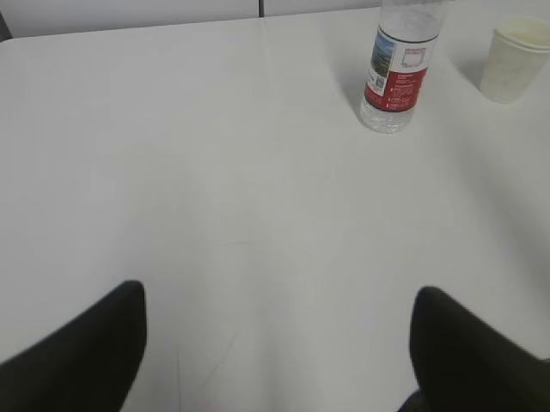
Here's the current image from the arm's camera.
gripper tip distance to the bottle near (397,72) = 382 mm
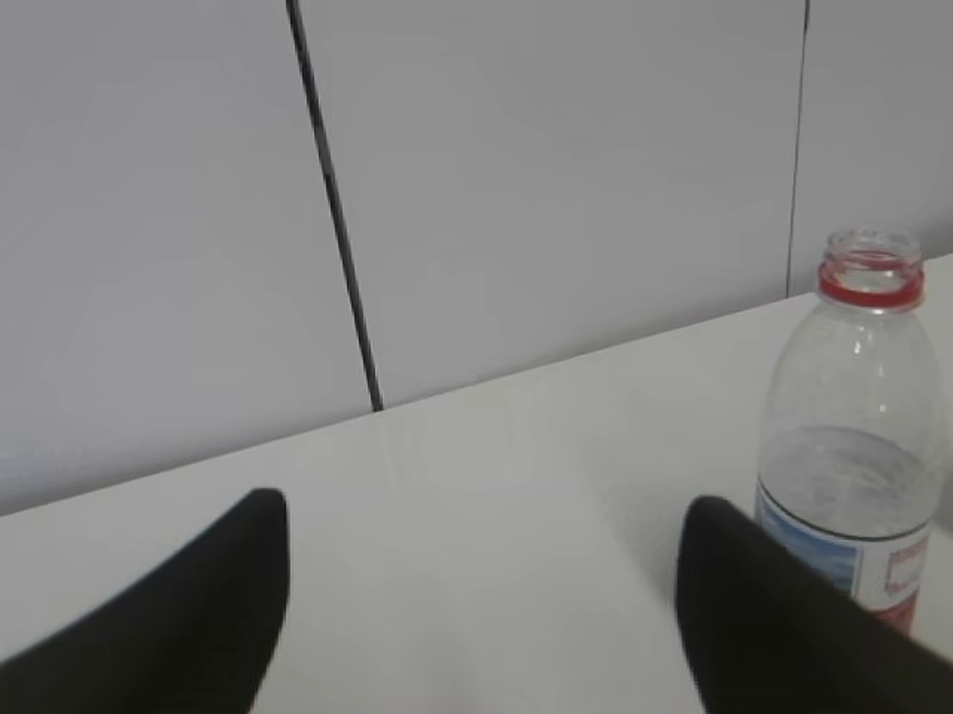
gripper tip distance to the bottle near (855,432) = 195 mm
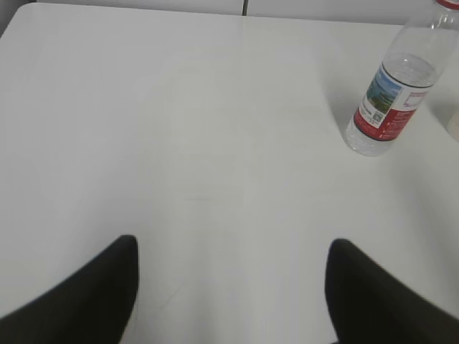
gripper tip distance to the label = 341 mm
